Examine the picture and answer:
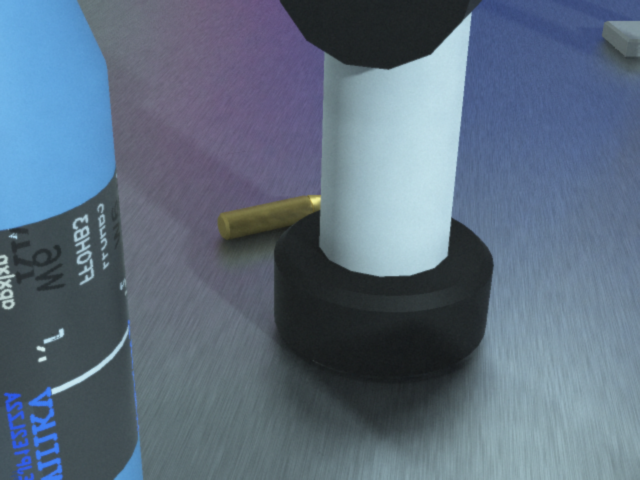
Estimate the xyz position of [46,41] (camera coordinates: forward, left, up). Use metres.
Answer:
(0.175, 0.052, 0.038)

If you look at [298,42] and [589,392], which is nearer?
[589,392]

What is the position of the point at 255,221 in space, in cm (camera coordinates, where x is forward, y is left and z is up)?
(42.1, 3.0, 0.8)

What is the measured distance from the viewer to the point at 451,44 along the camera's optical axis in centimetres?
29.4

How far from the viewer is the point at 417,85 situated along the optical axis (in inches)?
11.60

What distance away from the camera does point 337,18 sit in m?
0.279

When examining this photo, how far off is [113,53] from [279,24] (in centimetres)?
15.2

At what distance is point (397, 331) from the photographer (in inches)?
12.48

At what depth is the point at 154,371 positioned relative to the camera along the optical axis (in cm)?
33.2

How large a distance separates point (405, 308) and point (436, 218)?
0.034m

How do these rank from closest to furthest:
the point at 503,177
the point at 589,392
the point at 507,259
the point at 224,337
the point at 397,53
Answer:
the point at 397,53 → the point at 589,392 → the point at 224,337 → the point at 507,259 → the point at 503,177

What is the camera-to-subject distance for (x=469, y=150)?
0.527 m

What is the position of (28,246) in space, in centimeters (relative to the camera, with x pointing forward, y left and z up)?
(18.3, 5.8, -0.1)

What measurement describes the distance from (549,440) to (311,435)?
79 millimetres

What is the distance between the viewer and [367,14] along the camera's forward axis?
0.903 ft

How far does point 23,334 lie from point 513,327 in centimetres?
22.2

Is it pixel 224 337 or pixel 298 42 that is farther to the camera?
pixel 298 42

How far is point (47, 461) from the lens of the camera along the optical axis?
20.7 centimetres

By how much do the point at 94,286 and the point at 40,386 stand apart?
2.4cm

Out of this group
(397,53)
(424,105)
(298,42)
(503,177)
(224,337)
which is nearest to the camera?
(397,53)

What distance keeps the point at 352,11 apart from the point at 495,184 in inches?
8.99

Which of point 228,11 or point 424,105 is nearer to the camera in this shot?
point 424,105

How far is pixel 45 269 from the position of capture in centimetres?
18.7
